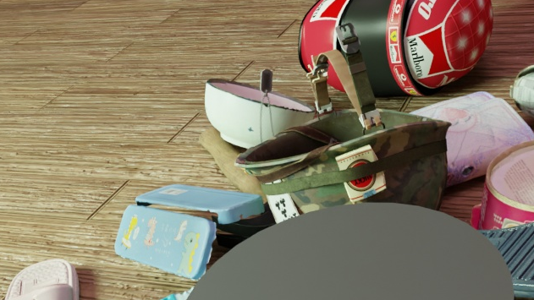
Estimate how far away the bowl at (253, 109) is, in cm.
106.4
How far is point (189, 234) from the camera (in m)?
0.836
